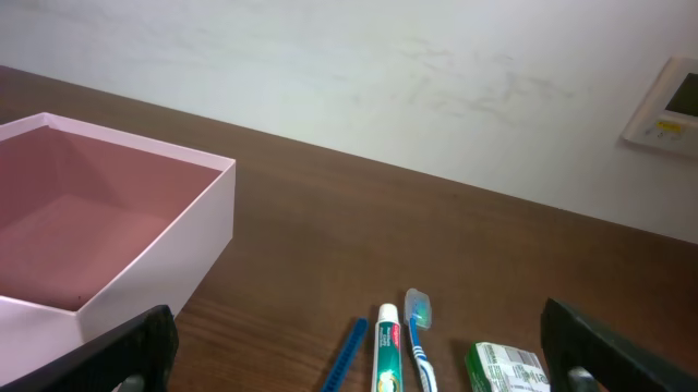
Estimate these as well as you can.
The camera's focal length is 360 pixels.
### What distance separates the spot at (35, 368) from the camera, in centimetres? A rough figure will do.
I'd say 20 cm.

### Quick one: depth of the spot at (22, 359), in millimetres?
The camera is 193 mm from the spot at (22, 359).

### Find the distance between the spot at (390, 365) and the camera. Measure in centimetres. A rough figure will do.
The spot at (390, 365) sits about 26 cm away.

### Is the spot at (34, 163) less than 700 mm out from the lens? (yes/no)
Yes

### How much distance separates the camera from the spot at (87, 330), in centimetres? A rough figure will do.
Somewhere near 18 cm.

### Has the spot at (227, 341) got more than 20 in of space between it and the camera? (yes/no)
No

